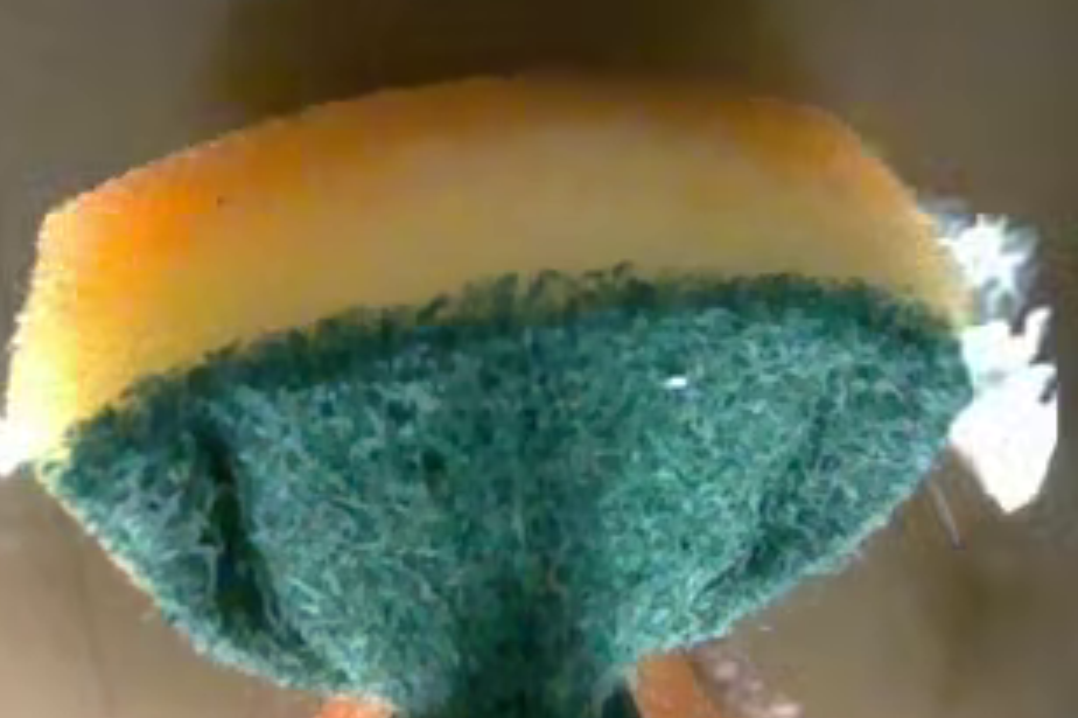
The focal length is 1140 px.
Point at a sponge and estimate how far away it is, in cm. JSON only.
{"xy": [495, 425], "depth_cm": 6.5}
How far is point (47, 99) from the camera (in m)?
0.09
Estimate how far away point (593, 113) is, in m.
0.07
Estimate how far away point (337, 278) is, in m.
0.06
